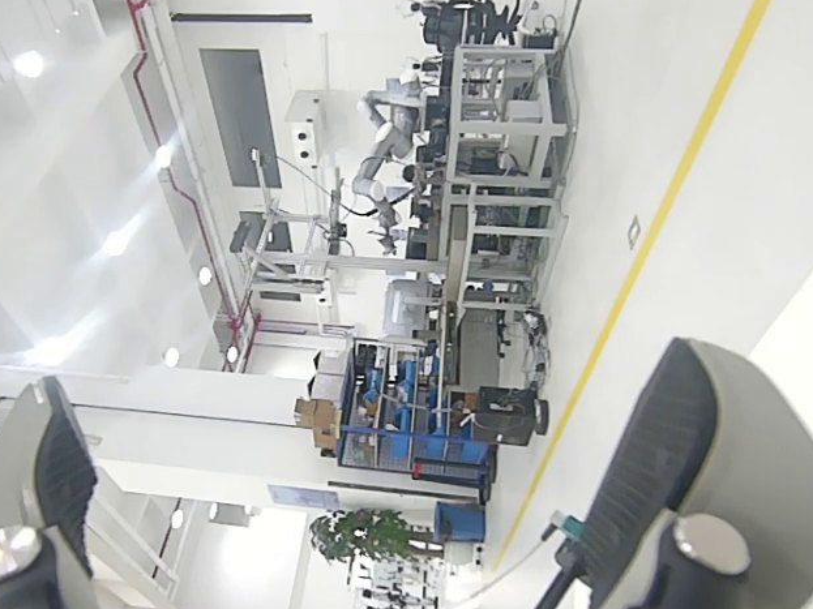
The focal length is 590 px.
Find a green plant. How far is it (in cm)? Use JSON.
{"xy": [358, 531], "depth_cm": 605.3}
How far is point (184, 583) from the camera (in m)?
8.705
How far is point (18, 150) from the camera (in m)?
5.445
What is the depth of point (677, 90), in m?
2.339
